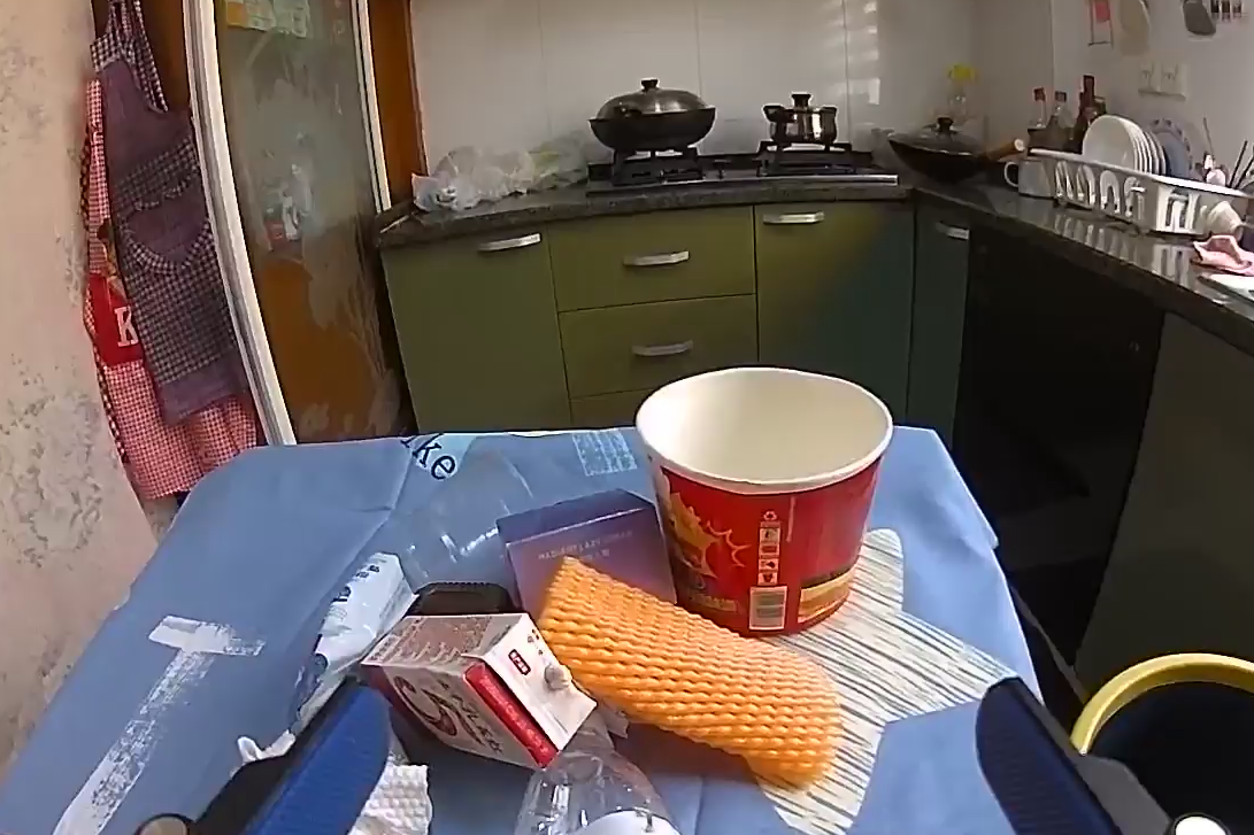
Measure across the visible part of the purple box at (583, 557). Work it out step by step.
Actual span ≈ 7.7 cm
Edges: (514, 571), (664, 542)
Span in the image = √((664 − 514)² + (571 − 542)²) = 153 px
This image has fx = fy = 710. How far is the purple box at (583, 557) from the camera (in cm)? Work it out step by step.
Distance from the camera = focal length × actual span ÷ span in the image = 710 × 7.7 ÷ 153 = 35.7 cm
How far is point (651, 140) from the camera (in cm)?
158.4
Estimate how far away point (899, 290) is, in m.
1.620
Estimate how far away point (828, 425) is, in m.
0.392
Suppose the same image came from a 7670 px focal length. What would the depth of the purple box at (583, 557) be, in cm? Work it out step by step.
Distance from the camera = focal length × actual span ÷ span in the image = 7670 × 7.7 ÷ 153 = 386.0 cm
